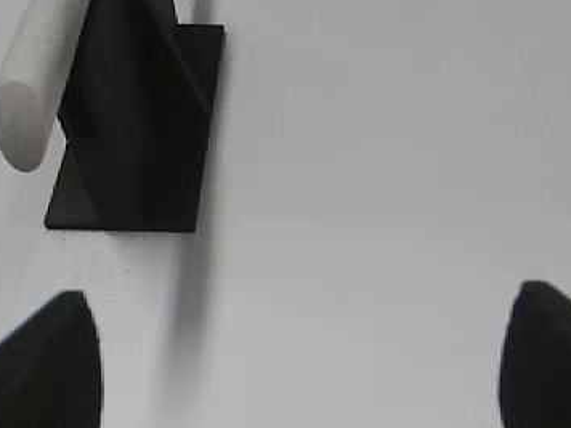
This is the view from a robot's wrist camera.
Question: how far forward must the claw go to be level with the handle at pixel <42, 47>
[m] Number only.
Answer: 0.184

Question: Before grasping the handle at pixel <42, 47>, what lateral and vertical alignment move is needed in m? Number only. Count left and up as positive.
Answer: (0.091, 0.000)

